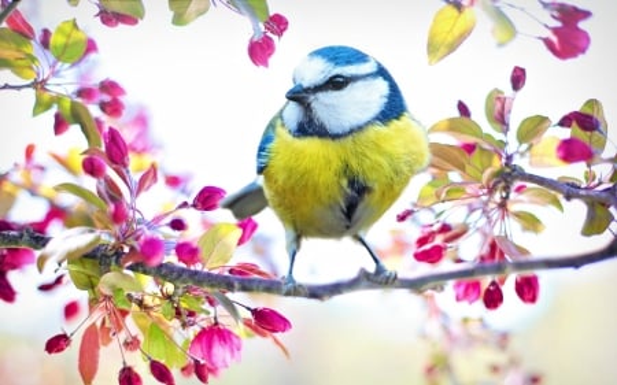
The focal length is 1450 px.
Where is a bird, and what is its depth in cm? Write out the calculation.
Pixel: (333, 152)
Edge pixels: (284, 281), (372, 56)
Apparent size = √((372 − 284)² + (281 − 56)²) = 242 px
Real size ≈ 8.4 cm
Distance from the camera = focal length × real size ÷ apparent size = 1450 × 8.4 ÷ 242 = 50.3 cm
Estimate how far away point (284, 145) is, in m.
0.508
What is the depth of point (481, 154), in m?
0.427
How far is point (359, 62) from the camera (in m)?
0.508
